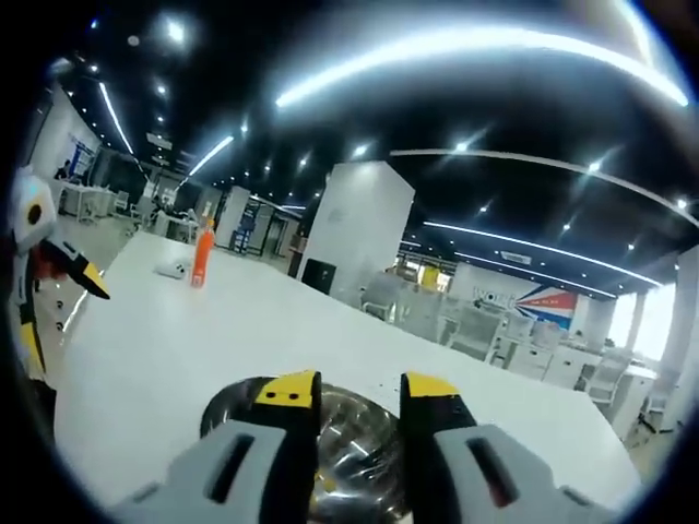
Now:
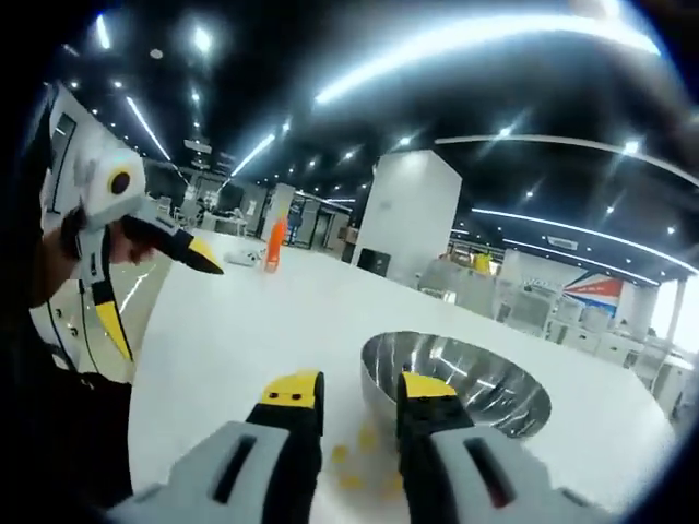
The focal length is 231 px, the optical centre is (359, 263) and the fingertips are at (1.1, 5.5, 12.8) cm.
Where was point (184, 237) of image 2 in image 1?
[80, 262]
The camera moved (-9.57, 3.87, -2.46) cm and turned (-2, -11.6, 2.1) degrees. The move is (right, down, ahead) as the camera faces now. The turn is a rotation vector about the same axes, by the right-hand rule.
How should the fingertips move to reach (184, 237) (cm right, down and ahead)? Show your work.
In image 1: (80, 262)
Lens distortion: too large to triangulate
Depth by eye: about 19.1 cm
Right of the camera: about -18.6 cm
Down from the camera: about -2.7 cm
From the fingertips = (right, down, depth) - fingertips = (-18.6, -2.7, 19.1) - (1.1, 5.5, 12.8) = (-19.7, -8.2, 6.3) cm
Between the fingers? no
